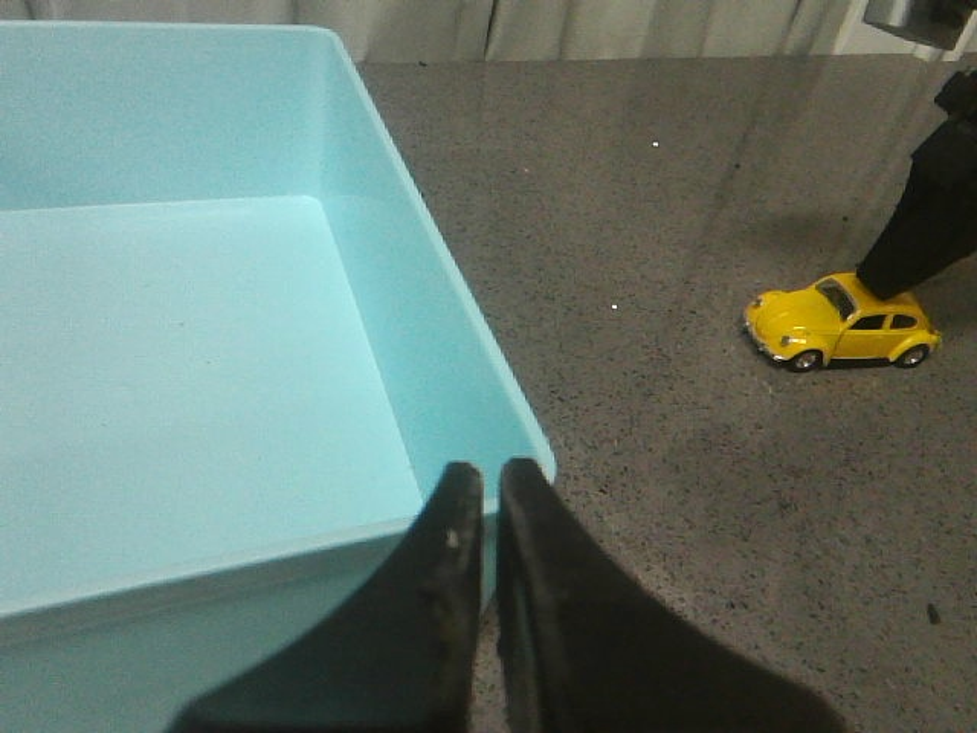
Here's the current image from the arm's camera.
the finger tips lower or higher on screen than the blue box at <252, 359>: lower
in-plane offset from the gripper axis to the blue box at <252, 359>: left: 11 cm, down: 6 cm
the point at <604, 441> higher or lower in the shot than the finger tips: higher
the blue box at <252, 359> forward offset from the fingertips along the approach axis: 23 cm
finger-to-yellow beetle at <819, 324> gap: 34 cm
